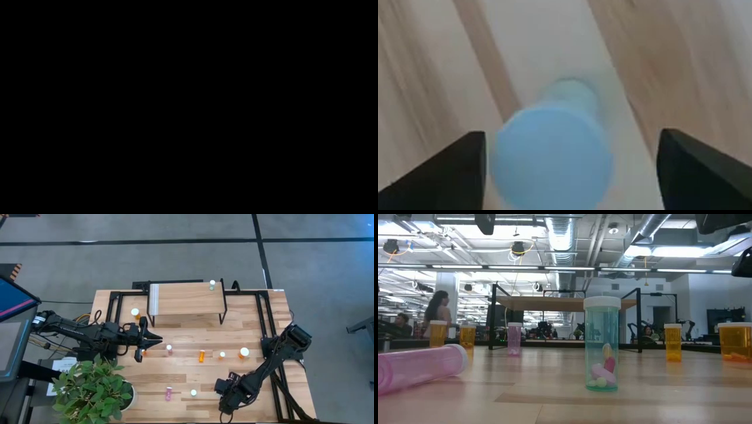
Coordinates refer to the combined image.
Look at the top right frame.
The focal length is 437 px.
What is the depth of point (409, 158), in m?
0.166
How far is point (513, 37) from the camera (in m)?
0.154
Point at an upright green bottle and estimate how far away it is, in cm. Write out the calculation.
Location: (553, 160)
Endpoints: (491, 170), (608, 140)
Apparent size = √((608 − 491)² + (170 − 140)²) = 121 px
True size ≈ 2.7 cm
Depth = focal length × true size / apparent size = 437 × 2.7 / 121 = 9.8 cm
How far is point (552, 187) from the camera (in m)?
0.095
